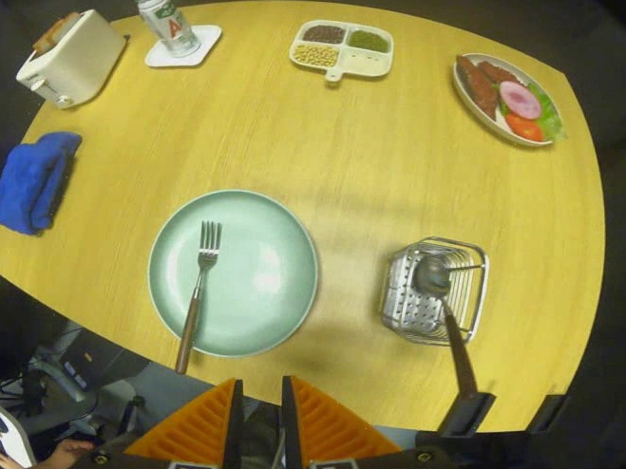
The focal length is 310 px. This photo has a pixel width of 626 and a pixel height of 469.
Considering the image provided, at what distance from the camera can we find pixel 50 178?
0.37m

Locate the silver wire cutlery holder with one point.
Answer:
(406, 305)

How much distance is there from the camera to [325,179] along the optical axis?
1.277ft

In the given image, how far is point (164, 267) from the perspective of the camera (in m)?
0.35

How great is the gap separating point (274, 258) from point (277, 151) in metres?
0.17

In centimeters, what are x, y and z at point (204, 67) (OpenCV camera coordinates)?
(-17.3, -34.6, 45.4)

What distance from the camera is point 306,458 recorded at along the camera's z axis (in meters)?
0.07

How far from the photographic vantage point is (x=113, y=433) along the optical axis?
93.7cm

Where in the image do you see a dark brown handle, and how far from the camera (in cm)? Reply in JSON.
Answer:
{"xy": [199, 290], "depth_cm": 33.9}

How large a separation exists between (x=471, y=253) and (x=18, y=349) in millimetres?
1730

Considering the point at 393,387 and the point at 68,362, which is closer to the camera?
the point at 393,387

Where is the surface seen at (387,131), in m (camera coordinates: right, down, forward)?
(0.106, -0.163, 0.402)

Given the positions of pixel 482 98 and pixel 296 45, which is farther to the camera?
pixel 296 45

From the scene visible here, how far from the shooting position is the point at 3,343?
2.469ft

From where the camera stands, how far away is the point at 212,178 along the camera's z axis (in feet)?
1.31

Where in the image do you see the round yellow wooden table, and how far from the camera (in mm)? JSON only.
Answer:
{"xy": [326, 154], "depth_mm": 398}

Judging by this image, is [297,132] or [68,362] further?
[68,362]

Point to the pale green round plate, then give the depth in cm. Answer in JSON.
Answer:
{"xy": [259, 276], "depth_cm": 36.0}

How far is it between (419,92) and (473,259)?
0.957 ft

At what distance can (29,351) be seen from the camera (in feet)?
3.08

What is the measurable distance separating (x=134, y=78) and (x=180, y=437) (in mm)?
656
